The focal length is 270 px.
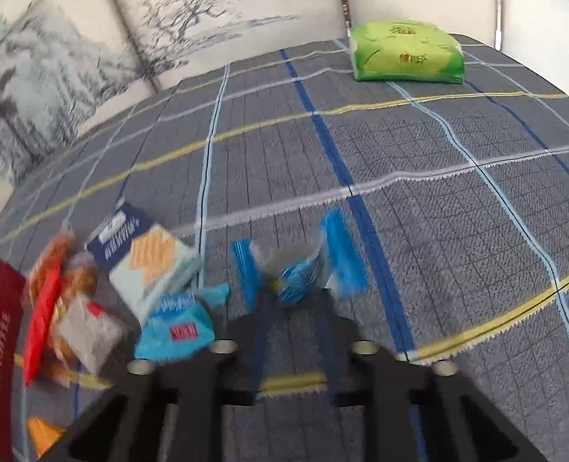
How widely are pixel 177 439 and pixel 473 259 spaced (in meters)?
0.15

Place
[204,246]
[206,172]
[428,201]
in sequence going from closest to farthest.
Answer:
[428,201] → [204,246] → [206,172]

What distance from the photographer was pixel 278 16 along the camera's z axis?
1.501 ft

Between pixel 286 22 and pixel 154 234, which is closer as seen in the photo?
pixel 154 234

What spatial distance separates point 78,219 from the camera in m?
0.24

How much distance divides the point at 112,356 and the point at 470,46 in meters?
0.66

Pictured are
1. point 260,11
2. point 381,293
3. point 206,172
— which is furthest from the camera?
point 260,11

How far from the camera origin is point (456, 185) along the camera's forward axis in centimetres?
15.4

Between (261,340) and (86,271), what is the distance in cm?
16.2

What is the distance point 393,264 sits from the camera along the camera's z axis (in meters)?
0.13

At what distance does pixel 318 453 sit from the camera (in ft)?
0.28

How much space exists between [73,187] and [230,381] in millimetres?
389

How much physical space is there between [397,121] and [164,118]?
0.31 m

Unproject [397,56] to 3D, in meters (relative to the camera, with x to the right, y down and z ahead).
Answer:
(0.123, -0.192, 0.230)

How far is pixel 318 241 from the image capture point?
15.4 cm

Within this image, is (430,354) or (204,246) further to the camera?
(204,246)

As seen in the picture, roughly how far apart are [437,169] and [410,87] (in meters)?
0.15

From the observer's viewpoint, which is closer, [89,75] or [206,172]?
[206,172]

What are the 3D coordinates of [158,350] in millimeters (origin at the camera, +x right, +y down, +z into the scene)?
(-57, 54, 104)

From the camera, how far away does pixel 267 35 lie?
0.49 m

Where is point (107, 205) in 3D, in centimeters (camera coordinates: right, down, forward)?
(-18.7, -2.6, 23.9)

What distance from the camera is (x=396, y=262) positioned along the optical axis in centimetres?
13.4

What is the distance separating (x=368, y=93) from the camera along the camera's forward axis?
0.25 m
